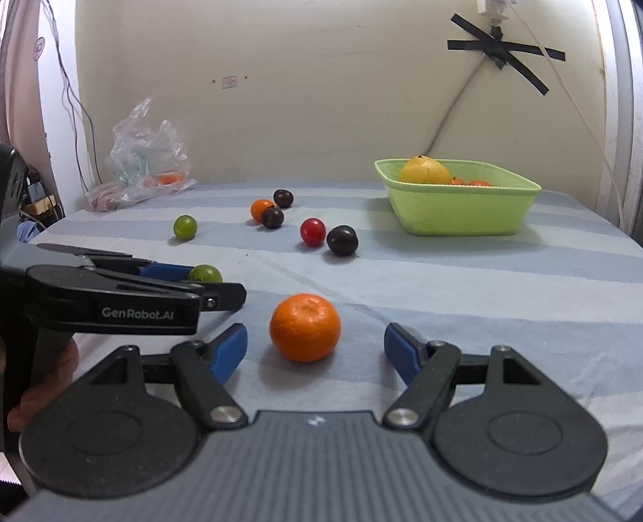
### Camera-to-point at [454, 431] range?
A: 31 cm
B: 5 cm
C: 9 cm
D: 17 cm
B

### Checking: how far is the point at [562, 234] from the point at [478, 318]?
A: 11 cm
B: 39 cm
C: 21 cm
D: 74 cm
C

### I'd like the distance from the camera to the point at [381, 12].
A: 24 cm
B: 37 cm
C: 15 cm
B

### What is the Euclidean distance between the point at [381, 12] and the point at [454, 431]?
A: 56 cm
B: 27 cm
A

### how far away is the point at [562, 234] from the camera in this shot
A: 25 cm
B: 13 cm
A

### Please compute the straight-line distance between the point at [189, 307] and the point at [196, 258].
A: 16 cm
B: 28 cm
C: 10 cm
A

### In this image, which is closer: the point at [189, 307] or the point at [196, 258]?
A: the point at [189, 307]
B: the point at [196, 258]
A

